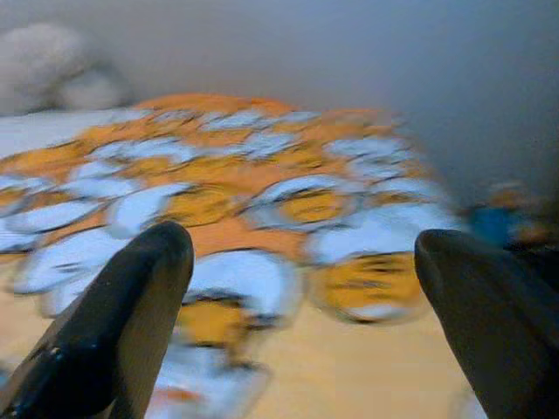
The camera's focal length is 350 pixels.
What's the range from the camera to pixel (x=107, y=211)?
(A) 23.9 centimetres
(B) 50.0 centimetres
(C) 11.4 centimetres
B

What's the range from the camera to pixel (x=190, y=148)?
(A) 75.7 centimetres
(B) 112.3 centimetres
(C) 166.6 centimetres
A

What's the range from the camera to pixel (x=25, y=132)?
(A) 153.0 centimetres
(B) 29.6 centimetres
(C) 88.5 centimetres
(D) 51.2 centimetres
C

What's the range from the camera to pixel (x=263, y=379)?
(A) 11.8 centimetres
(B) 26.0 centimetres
B

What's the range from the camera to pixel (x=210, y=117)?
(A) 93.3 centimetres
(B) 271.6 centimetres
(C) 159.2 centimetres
A

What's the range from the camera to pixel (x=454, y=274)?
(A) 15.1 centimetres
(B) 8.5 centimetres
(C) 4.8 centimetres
B

